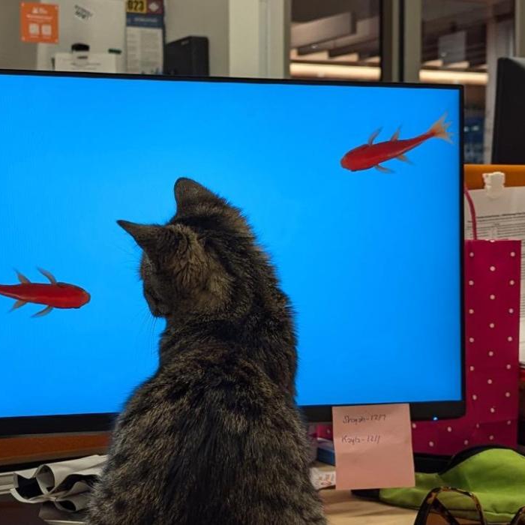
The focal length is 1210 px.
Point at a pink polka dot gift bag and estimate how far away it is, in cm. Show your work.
Position in the image: (484, 352)
Edge pixels: (466, 191), (469, 446)
Size in the image = √((469 − 466)² + (446 − 191)²) = 255 px
Real size ≈ 26.3 cm
Depth = focal length × real size ÷ size in the image = 1210 × 26.3 ÷ 255 = 124.8 cm
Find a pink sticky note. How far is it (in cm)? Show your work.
Position in the image: (373, 446)
Edge pixels: (363, 405), (382, 488)
Size in the image = √((382 − 363)² + (488 − 405)²) = 85 px
Real size ≈ 8.0 cm
Depth = focal length × real size ÷ size in the image = 1210 × 8.0 ÷ 85 = 113.9 cm
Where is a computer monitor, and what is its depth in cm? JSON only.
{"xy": [128, 166], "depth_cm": 108.9}
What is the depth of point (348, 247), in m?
1.129
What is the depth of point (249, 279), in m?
0.958
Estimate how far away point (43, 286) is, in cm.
107.8
